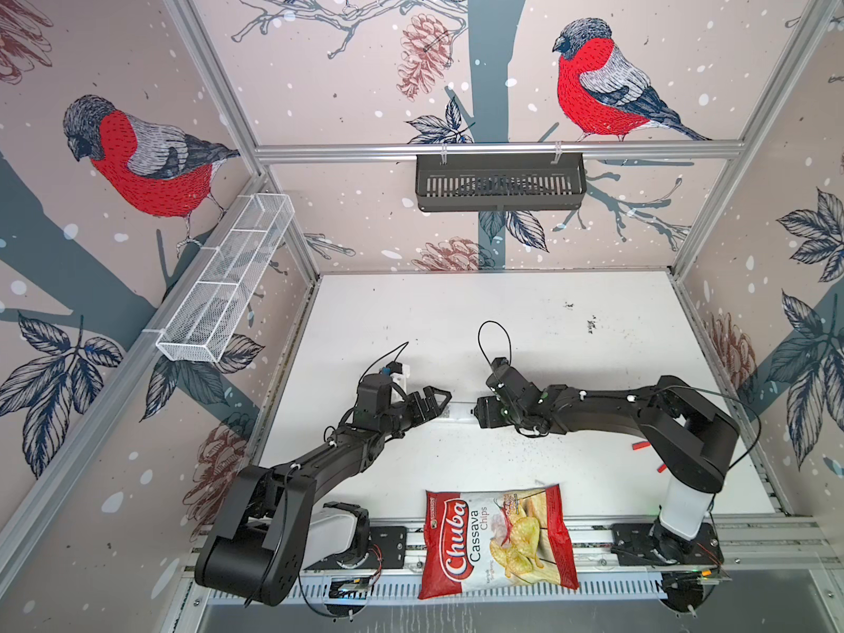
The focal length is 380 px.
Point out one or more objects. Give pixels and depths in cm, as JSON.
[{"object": "black hanging wire basket", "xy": [444, 185], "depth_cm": 97.0}, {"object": "red Chuba cassava chips bag", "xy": [479, 540], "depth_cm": 71.3}, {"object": "white mesh wire basket", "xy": [200, 328], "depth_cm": 72.0}]
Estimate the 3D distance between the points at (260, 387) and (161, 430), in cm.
32.3
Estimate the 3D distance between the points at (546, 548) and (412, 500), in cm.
28.5
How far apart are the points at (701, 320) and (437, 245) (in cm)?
84.6
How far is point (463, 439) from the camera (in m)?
0.90
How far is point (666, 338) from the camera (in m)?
1.07
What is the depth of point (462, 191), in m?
1.09
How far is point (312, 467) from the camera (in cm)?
50.8
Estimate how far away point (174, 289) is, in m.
0.72
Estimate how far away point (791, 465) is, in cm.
82.8
